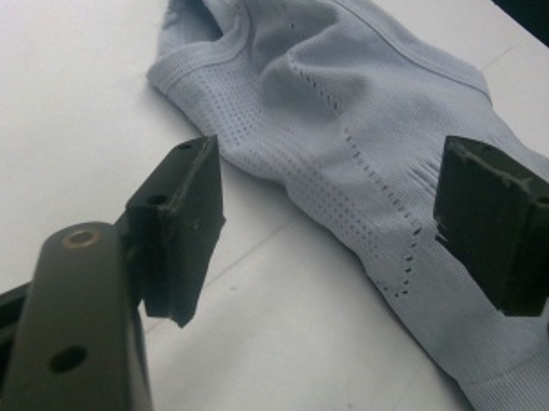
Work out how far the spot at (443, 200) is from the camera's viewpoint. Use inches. 4.2 in
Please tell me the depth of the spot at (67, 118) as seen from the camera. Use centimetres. 18.9 cm
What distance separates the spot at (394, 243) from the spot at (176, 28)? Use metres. 0.175 m
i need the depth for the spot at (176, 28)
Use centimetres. 23.3 cm
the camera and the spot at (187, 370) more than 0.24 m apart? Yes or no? no
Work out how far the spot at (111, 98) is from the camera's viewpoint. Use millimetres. 202 mm
